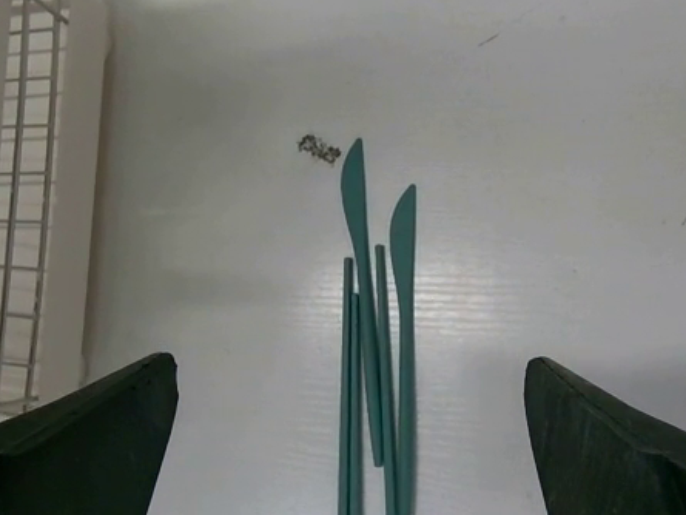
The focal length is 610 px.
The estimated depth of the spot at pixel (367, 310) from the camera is 34.8 cm.
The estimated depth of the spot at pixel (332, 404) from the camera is 35.3 cm.
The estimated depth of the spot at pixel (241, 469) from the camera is 37.2 cm.
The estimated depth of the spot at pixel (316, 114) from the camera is 37.5 cm.
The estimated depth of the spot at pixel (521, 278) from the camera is 31.9 cm.
